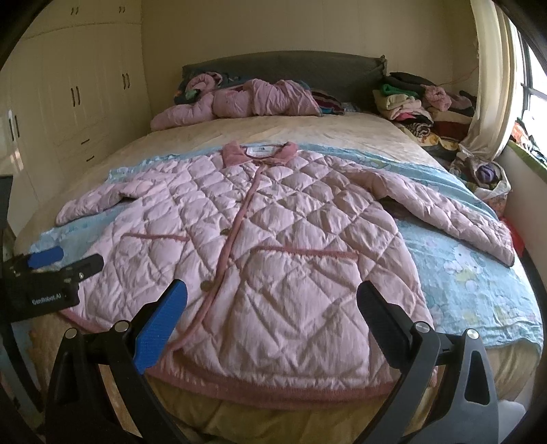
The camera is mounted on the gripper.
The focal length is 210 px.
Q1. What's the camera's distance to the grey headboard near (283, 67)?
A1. approx. 164.0 centimeters

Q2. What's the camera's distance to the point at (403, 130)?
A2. approx. 125.3 centimeters

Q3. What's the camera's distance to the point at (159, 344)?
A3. approx. 7.3 centimeters

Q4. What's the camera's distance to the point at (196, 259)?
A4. approx. 29.2 centimeters

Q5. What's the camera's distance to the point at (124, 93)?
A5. approx. 171.8 centimeters

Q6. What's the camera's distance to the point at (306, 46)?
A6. approx. 156.3 centimeters

